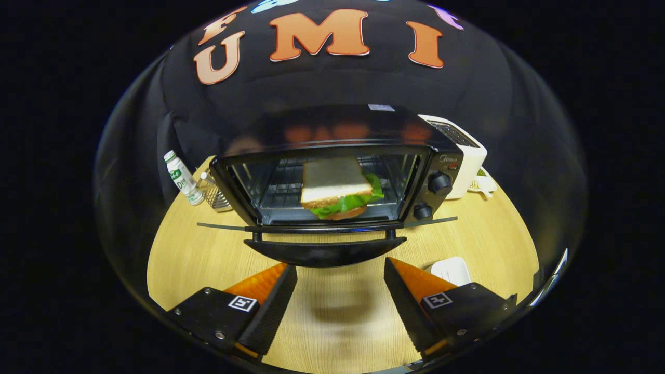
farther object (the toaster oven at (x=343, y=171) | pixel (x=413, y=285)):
toaster oven at (x=343, y=171)
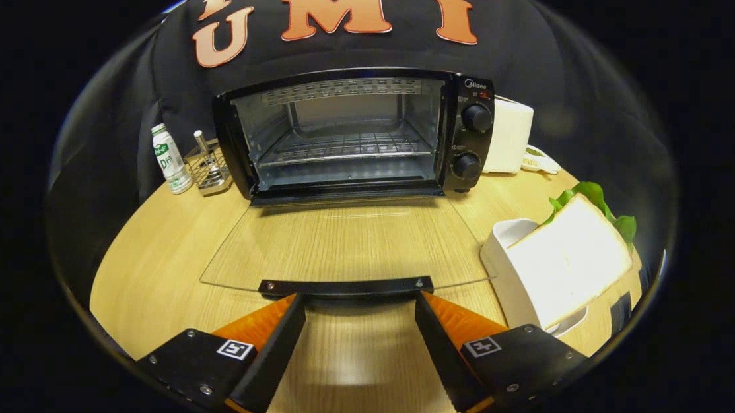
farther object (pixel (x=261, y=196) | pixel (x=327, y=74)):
pixel (x=261, y=196)
